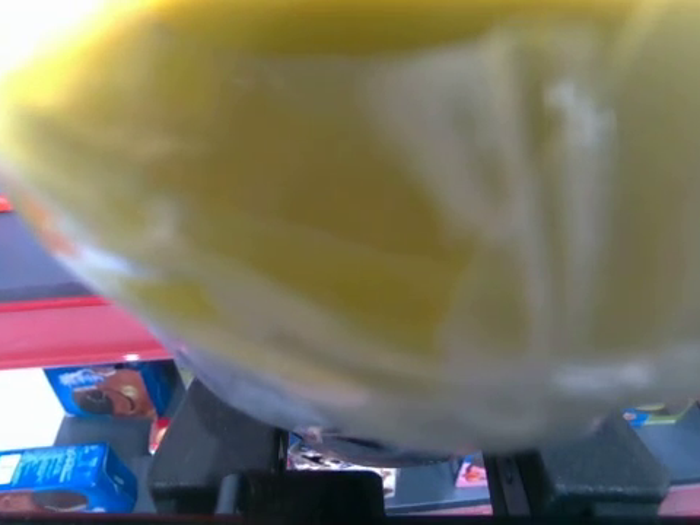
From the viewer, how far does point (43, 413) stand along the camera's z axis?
62.9 centimetres

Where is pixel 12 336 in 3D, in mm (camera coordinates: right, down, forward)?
(-203, 44, 278)

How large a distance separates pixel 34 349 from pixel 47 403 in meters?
0.432

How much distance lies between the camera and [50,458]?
476 mm

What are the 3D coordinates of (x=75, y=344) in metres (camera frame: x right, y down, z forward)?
(-0.168, 0.050, 0.285)

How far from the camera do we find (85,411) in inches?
23.16

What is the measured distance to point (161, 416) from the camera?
1.858 feet

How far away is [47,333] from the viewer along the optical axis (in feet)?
0.918

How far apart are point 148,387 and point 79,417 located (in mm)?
127

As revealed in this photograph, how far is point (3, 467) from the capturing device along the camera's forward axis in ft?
1.554

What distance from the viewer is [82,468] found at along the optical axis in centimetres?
46.8

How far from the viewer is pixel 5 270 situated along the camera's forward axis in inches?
11.03

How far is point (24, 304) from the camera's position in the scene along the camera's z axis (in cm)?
27.1

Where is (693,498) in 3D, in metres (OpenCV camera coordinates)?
(0.398, 0.273, 0.556)
